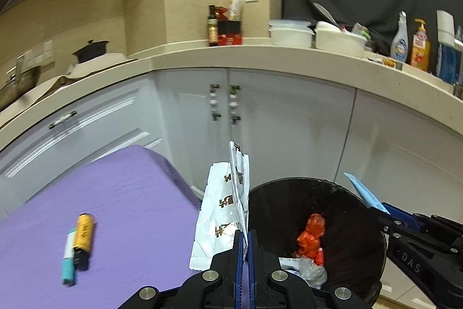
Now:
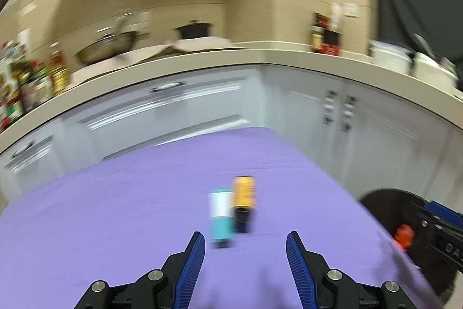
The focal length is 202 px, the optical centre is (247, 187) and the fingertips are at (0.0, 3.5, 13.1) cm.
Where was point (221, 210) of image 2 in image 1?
[68, 250]
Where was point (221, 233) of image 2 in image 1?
[65, 274]
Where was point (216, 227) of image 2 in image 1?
[64, 267]
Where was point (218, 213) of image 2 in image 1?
[67, 254]
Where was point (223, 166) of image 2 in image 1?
[85, 201]
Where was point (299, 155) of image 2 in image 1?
[156, 171]
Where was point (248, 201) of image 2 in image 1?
[82, 241]
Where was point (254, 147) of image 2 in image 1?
[113, 173]
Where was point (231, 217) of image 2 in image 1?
[72, 258]
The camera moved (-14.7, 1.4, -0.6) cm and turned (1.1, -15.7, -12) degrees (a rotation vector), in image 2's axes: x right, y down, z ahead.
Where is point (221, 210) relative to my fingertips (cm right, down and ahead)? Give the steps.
In image 1: (68, 250)
Lens distortion: too large to triangulate
Estimated depth ≈ 22.4 cm
Right of the camera = (x − centre x) × depth ÷ focal length = (221 − 247) × 22.4 ÷ 202 = -2.9 cm
Down from the camera = (y − centre y) × depth ÷ focal length = (210 − 187) × 22.4 ÷ 202 = 2.6 cm
From the fingertips = (right, down, depth) − fingertips = (-2.9, 2.6, 22.4) − (0.0, 3.5, 13.1) = (-2.9, -0.9, 9.3) cm
If I closed now, would that point be between the fingertips? no
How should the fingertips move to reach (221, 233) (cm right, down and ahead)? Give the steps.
In image 1: (65, 274)
Lens distortion: too large to triangulate
Estimated depth ≈ 19.5 cm
Right of the camera ≈ -2.6 cm
Down from the camera ≈ 4.6 cm
From the fingertips = (right, down, depth) − fingertips = (-2.6, 4.6, 19.5) − (0.0, 3.5, 13.1) = (-2.6, 1.1, 6.4) cm
If I closed now, would that point be between the fingertips? no
